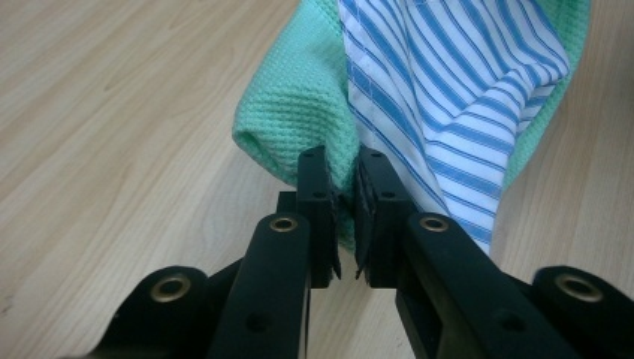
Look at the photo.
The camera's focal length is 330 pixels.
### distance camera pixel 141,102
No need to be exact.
24 cm

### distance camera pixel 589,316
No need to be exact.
5 cm

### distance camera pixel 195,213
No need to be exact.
21 cm

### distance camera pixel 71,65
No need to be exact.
26 cm

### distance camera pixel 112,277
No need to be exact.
19 cm

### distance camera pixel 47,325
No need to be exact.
18 cm

